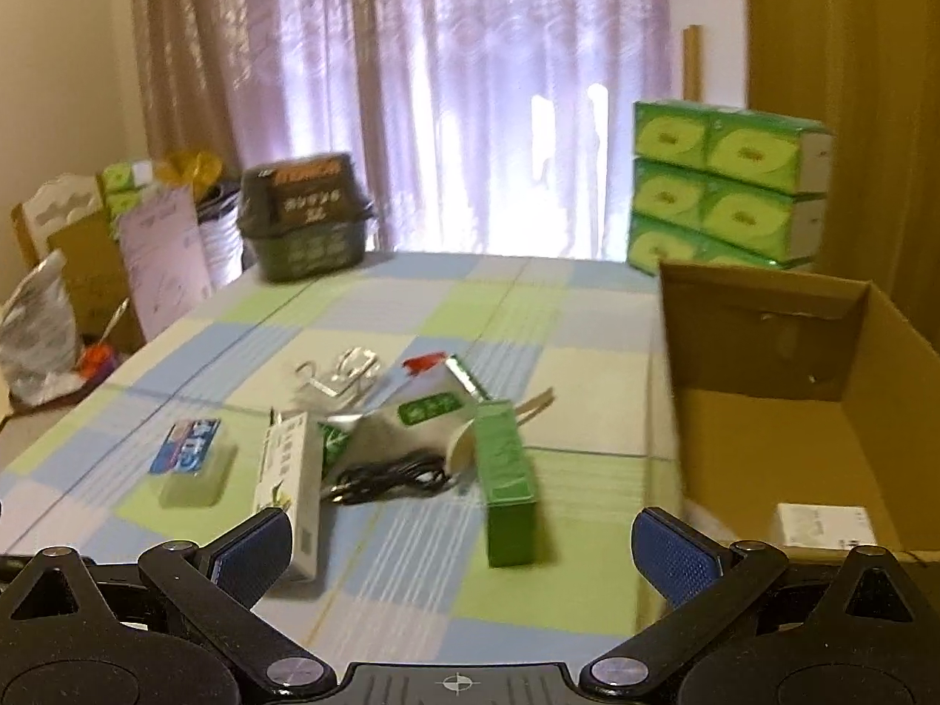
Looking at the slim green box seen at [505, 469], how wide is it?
around 3 cm
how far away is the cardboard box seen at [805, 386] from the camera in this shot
around 45 cm
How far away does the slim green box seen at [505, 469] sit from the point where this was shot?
around 34 cm
